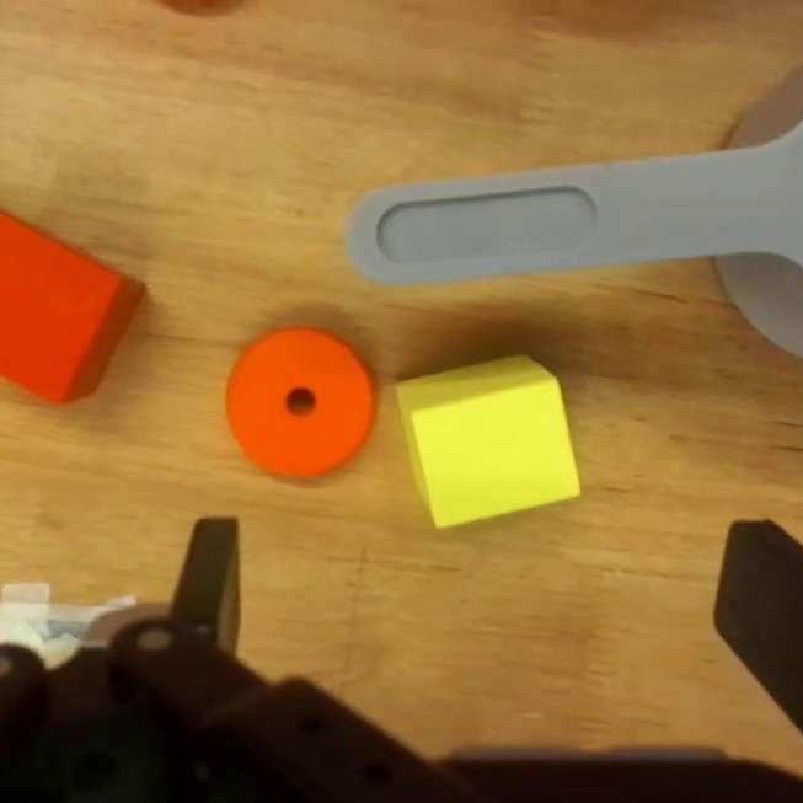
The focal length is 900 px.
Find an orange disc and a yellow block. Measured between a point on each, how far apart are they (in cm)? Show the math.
Orange disc: pixel (266, 412), depth ~ 22.0 cm
Yellow block: pixel (494, 449), depth ~ 20.3 cm
Difference across the image ~ 5.3 cm
Depth difference = 22.0 - 20.3 = 1.7 cm
Total distance = sqrt(difference across the image**2 + depth difference**2) = sqrt(5.3**2 + 1.7**2) = 5.6 cm
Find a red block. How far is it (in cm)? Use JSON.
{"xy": [27, 308], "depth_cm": 19.8}
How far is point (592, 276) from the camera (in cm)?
22.7
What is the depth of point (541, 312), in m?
0.228
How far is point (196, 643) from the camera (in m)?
0.115
